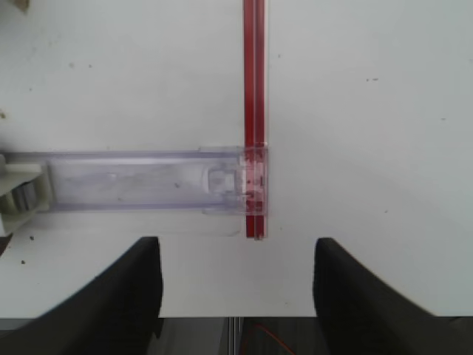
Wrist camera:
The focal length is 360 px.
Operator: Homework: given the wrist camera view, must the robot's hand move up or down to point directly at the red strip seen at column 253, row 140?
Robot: up
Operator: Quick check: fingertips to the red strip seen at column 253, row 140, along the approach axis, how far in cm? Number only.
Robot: 8.2
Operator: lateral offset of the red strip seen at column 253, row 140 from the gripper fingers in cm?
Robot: right 0.9
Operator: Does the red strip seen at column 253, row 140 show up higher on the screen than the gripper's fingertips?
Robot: yes
